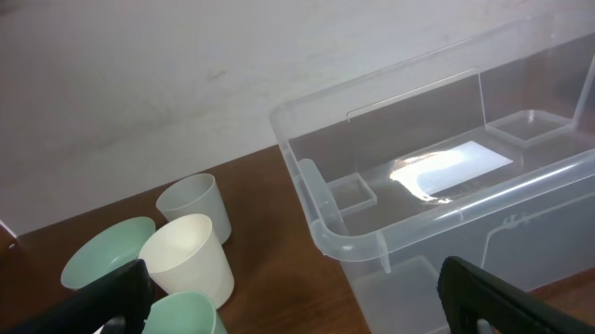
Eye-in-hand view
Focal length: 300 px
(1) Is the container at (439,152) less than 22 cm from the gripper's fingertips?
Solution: no
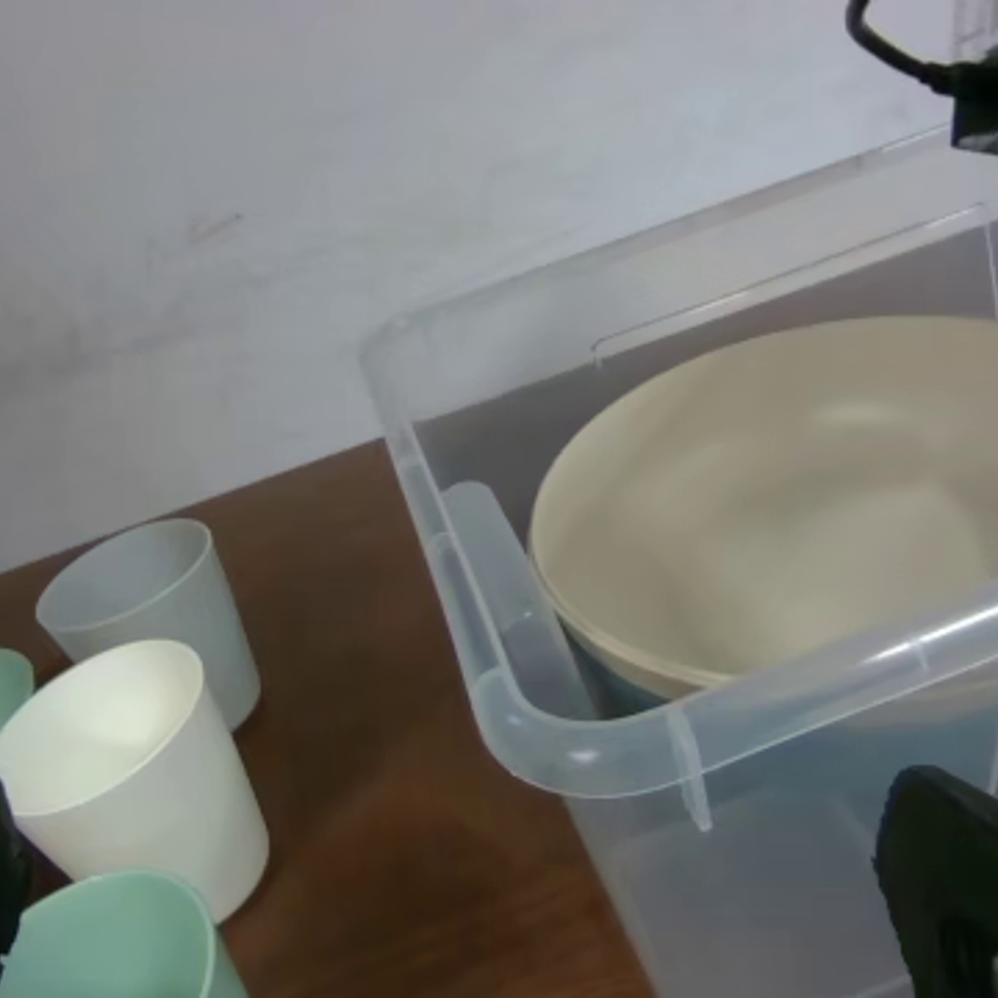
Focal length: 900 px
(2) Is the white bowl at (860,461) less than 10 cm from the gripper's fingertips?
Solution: no
